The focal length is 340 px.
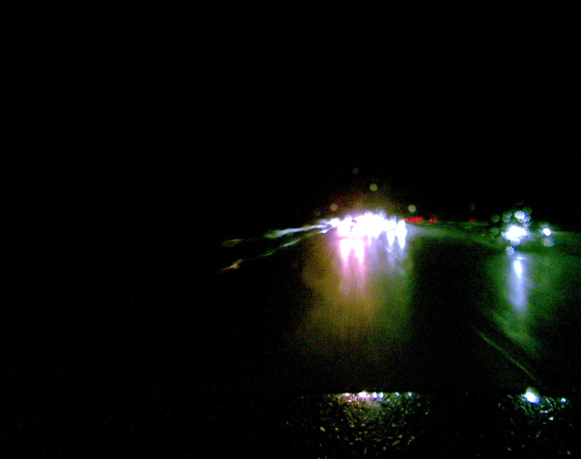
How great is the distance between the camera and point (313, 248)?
745 inches

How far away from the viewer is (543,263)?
956 cm

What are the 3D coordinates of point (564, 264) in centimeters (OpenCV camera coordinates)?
(850, 112, 920)

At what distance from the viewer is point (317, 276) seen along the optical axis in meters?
9.90

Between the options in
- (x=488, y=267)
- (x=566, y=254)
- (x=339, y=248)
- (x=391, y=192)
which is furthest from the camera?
(x=339, y=248)

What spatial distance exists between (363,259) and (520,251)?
687 cm

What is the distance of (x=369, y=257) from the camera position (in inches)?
542

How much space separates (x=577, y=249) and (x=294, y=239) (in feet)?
63.0

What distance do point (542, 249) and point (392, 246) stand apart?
7.16m

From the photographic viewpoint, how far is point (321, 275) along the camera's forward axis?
32.5 ft

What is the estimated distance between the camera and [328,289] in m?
7.96

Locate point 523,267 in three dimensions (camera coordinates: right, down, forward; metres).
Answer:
(6.95, 1.17, 9.06)

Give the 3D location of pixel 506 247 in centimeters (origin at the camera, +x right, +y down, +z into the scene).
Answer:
(1041, 90, 1477)

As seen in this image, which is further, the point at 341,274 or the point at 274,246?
the point at 274,246

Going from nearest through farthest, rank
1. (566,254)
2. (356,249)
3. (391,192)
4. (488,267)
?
(391,192), (488,267), (566,254), (356,249)

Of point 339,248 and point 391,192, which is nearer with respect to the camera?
point 391,192

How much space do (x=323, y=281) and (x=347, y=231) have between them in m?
18.8

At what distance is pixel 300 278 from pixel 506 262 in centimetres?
687

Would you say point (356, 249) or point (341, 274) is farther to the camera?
point (356, 249)

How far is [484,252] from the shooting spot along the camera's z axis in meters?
13.0

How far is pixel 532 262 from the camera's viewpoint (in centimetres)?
1000

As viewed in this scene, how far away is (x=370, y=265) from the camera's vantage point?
1140cm

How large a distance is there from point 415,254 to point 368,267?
403 cm
